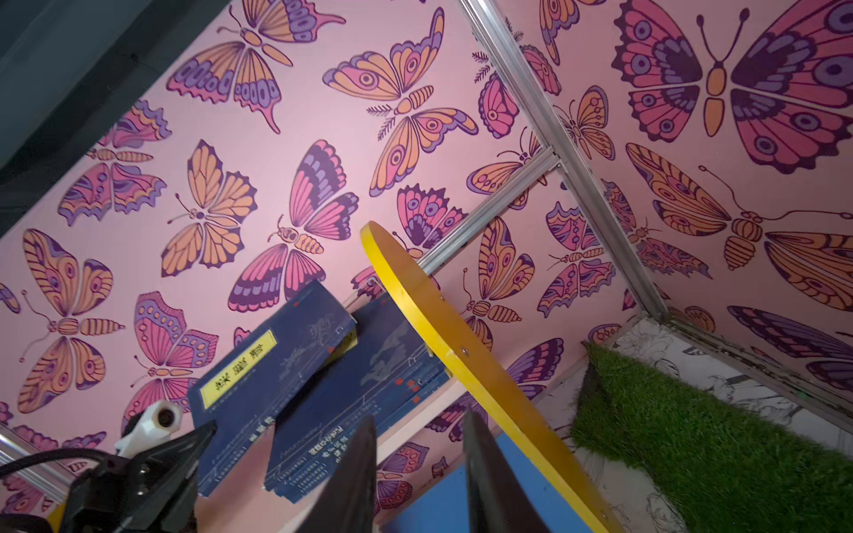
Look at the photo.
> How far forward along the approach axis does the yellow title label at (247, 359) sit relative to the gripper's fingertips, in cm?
19 centimetres
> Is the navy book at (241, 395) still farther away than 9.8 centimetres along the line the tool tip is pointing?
yes
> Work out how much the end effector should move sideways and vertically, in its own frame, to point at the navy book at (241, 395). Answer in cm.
left by 18 centimetres, then down by 16 centimetres
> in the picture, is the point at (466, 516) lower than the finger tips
yes
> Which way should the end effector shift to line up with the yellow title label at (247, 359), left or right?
left
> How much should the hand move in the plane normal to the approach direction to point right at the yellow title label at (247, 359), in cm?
left by 20 centimetres, then down by 16 centimetres
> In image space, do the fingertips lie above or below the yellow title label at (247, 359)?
below
